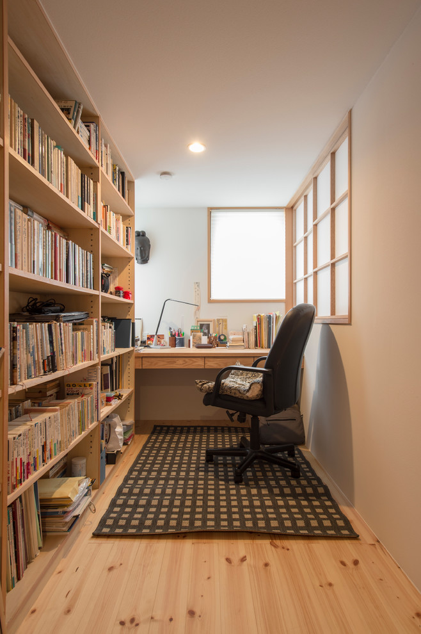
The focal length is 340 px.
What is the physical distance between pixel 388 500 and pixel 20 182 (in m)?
2.02

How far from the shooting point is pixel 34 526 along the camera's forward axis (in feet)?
4.50

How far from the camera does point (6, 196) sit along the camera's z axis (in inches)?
41.7

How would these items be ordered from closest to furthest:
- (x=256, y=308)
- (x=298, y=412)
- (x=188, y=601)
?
(x=188, y=601), (x=298, y=412), (x=256, y=308)

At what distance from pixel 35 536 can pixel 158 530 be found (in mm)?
555

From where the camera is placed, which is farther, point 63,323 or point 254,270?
point 254,270

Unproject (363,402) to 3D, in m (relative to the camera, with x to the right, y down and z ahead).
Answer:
(0.79, 0.44, 1.77)

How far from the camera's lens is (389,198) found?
1.53 meters

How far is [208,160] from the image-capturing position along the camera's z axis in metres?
2.58

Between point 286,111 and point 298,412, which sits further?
point 298,412

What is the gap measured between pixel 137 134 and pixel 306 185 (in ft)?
4.85

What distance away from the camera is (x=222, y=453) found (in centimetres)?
243

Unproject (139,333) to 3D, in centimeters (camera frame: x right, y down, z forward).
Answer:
(-73, 17, 352)

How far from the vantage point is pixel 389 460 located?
58.7 inches

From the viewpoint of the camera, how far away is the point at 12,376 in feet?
3.86

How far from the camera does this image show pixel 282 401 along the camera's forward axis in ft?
7.11

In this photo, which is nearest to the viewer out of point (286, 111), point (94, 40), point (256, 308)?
point (94, 40)

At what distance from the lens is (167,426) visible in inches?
133

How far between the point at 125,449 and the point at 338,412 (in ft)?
5.33

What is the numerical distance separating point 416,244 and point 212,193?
2262mm

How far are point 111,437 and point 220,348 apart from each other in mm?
1297

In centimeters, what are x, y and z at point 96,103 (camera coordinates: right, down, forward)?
(-64, -120, 193)

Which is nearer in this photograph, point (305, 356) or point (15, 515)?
point (15, 515)
